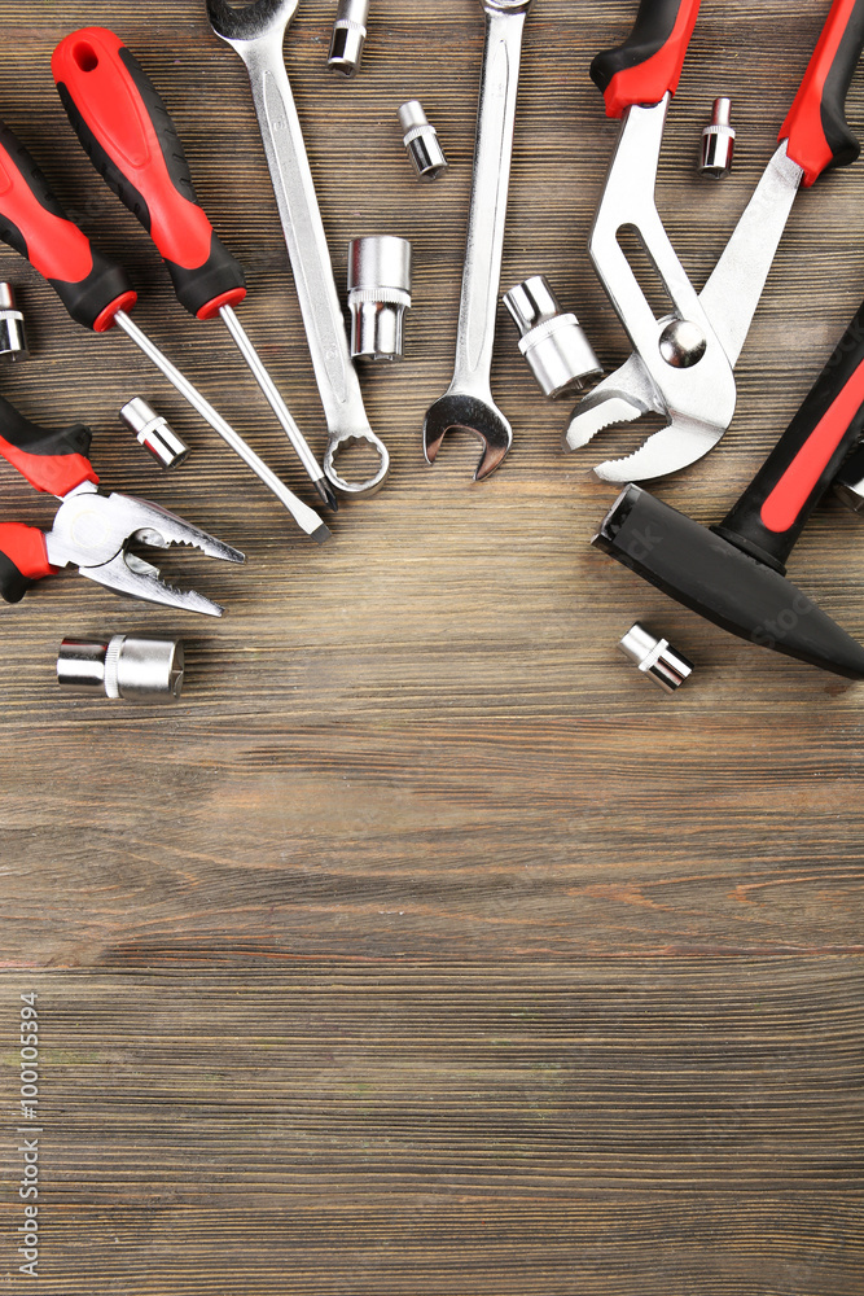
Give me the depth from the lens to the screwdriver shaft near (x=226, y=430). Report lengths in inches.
11.8 in
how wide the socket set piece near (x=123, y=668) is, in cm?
2.0 cm
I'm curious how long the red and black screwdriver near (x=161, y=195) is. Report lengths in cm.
16.7 cm
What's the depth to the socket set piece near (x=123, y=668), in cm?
29.6 cm
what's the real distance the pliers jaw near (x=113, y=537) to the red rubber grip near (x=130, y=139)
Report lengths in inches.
4.8 in
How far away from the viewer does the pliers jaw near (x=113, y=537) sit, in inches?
11.7 in
